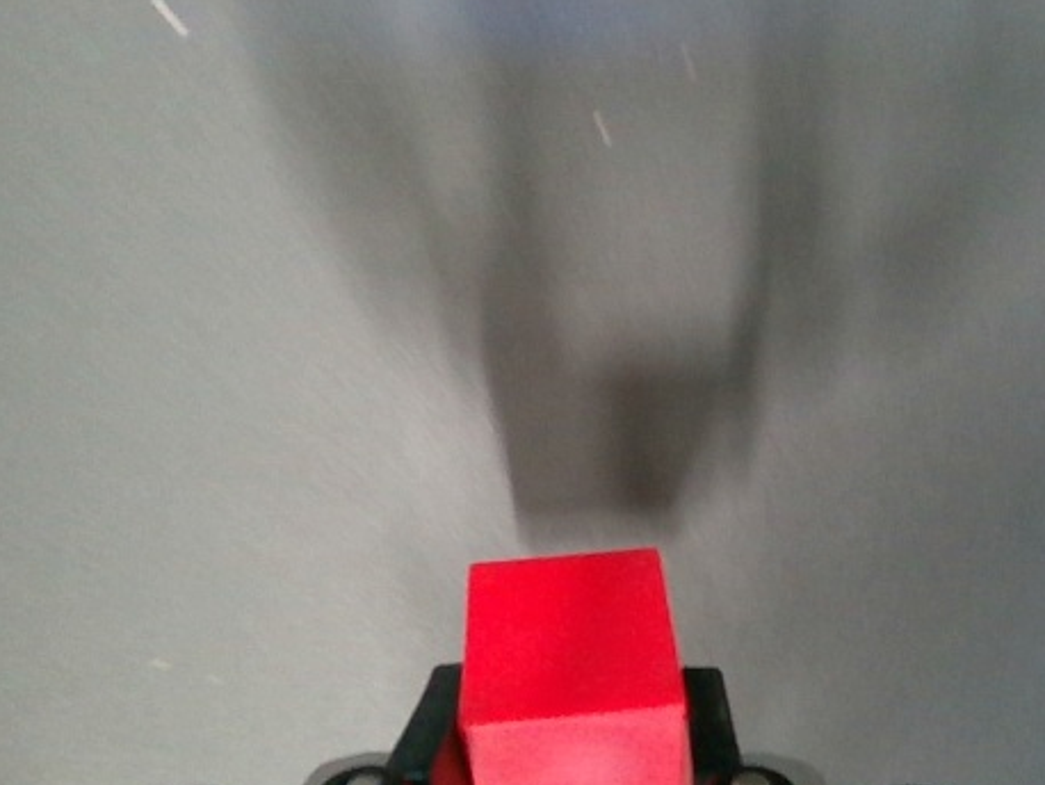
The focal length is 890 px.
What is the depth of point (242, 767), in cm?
23.0
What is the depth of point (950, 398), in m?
0.183
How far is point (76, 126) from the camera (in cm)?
14.8
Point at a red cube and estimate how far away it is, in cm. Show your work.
Position in the image: (573, 706)
Edges: (462, 704), (680, 684)
Apparent size = sqrt((680 - 462)**2 + (704 - 684)**2) = 219 px
Physical size ~ 3.3 cm
Distance from the camera = focal length * physical size / apparent size = 890 * 3.3 / 219 = 13.4 cm
